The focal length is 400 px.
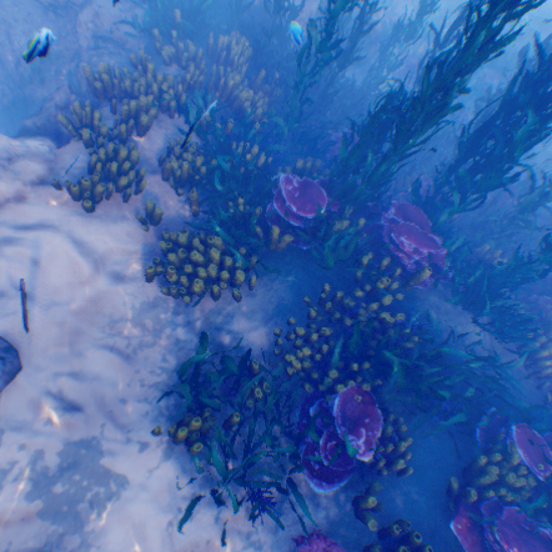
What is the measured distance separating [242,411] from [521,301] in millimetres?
6647

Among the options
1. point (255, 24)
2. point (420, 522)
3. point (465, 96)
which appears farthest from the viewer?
point (465, 96)

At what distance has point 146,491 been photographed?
5.43 m

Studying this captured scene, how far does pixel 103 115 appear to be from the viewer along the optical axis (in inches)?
329

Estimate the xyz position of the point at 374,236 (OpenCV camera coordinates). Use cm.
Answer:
(195, -77, 817)

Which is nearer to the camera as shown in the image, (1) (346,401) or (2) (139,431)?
(2) (139,431)

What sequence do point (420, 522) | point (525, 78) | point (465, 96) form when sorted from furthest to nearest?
point (465, 96) → point (525, 78) → point (420, 522)

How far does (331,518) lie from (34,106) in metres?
14.2

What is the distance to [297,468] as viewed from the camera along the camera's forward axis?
607 cm

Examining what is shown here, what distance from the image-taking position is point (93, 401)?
5.77 meters

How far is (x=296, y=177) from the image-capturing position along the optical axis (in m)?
7.91

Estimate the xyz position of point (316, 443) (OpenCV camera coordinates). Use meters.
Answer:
(0.63, 2.70, 6.34)

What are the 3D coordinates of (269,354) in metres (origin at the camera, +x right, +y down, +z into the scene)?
(-0.14, 1.42, 7.17)

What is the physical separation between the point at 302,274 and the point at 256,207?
1559 mm

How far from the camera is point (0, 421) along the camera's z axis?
5138 mm

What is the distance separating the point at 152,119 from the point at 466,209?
6.68 meters

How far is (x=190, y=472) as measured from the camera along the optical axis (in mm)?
5811

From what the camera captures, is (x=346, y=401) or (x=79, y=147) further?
(x=79, y=147)

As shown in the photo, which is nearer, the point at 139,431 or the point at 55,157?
the point at 139,431

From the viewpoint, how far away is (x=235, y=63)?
10013 mm

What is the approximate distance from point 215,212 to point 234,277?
5.18 ft

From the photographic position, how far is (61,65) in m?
12.1

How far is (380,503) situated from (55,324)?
5.77m
